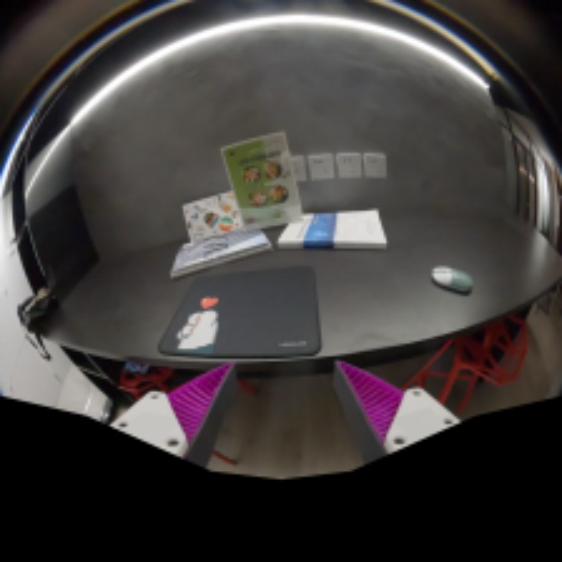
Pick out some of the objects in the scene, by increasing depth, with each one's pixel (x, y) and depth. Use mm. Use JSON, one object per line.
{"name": "computer mouse", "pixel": [447, 277], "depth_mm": 367}
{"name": "black mouse pad", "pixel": [249, 314], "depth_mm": 399}
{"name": "red wire chair", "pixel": [136, 385], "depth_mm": 583}
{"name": "magazine", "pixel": [209, 252], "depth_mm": 648}
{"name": "white wall socket", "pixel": [375, 164], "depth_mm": 663}
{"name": "green menu sign", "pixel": [264, 186], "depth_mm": 668}
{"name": "white wall socket", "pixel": [349, 164], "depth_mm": 674}
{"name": "white wall socket", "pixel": [297, 161], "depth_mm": 683}
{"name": "white wall socket", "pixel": [322, 166], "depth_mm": 687}

